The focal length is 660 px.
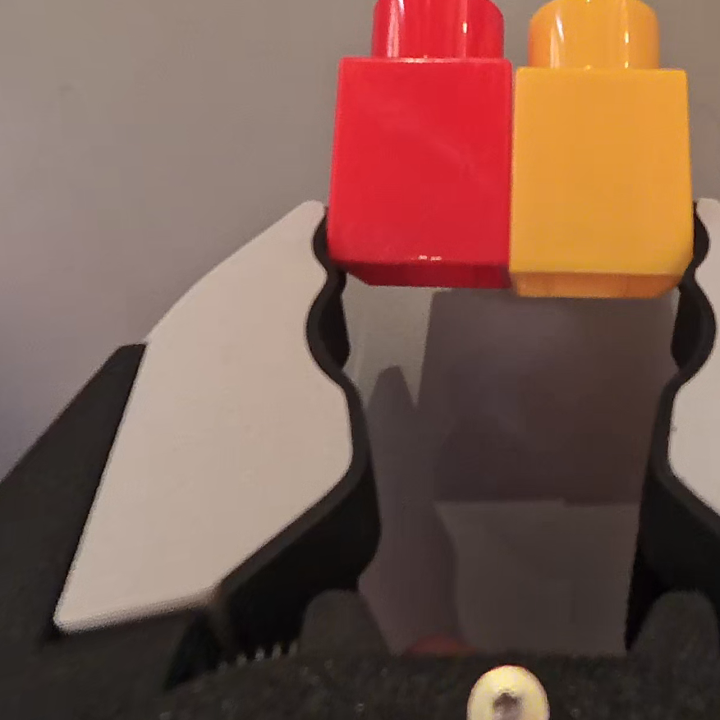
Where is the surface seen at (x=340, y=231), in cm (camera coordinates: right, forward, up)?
(-0.3, 11.5, 2.3)

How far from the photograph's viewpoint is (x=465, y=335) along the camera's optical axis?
0.578ft

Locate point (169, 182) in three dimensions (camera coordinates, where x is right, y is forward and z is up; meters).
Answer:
(-0.057, 0.218, 0.057)

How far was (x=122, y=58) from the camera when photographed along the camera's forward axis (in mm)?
240

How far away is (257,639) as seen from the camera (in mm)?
75

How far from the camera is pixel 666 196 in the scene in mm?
102

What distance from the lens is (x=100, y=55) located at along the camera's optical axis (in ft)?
0.798

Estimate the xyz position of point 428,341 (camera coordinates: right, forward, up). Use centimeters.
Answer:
(1.9, 17.9, 0.6)

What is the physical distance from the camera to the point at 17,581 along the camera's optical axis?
0.245 ft

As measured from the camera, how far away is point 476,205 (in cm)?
11.0

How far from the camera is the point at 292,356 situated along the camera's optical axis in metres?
0.092

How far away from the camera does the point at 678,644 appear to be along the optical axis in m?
0.056
